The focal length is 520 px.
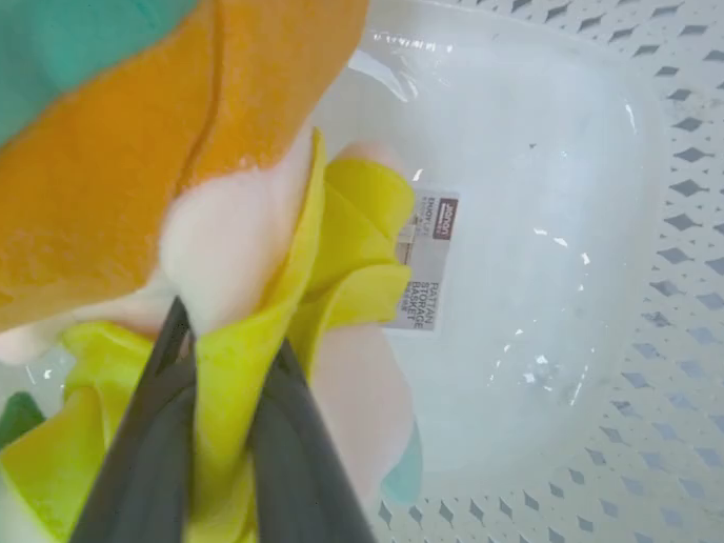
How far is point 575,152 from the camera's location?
8.83 inches

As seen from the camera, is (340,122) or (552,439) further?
(552,439)

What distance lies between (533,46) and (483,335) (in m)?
0.113

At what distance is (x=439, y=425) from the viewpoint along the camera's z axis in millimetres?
238

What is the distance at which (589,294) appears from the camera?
238 mm

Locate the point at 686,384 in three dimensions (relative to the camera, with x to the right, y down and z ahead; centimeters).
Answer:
(11.5, 4.1, 21.5)

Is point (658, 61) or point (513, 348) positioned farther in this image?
point (513, 348)

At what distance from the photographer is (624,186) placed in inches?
8.98

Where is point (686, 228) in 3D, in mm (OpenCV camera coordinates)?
(116, -16, 217)

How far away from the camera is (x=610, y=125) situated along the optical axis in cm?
22.0

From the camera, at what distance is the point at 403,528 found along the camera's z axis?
0.220 metres

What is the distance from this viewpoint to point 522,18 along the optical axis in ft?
0.609

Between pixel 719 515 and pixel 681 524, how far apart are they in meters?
0.013

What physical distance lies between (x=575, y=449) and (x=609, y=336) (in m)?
0.050

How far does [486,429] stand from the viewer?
0.242 meters

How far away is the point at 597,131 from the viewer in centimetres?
22.1

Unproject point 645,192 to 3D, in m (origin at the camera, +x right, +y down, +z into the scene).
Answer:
(0.106, -0.031, 0.226)

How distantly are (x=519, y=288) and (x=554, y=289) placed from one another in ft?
0.047

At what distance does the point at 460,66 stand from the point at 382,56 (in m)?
0.030

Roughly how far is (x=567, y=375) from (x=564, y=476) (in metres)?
0.042
